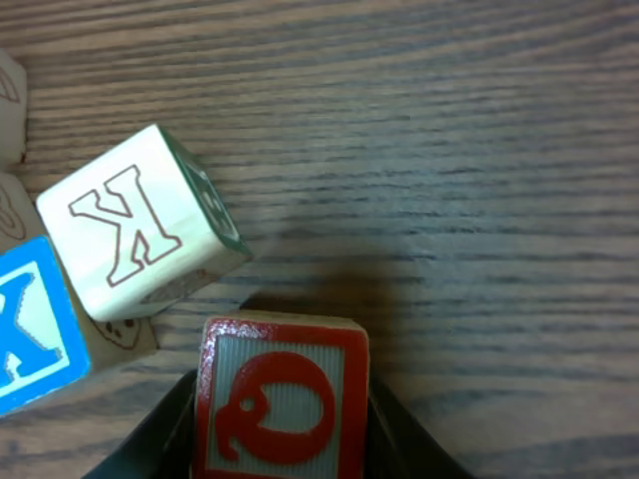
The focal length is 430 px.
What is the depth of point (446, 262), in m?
0.105
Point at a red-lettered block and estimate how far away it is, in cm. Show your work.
Pixel: (284, 365)
Edges: (197, 393), (366, 400)
Size in pixels = sqrt((366 - 197)^2 + (400 - 393)^2) = 169 px
Actual size: about 3.0 cm
Depth = focal length * actual size / size in pixels = 430 * 3.0 / 169 = 7.6 cm
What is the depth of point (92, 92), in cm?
12.6
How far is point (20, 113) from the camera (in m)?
0.126
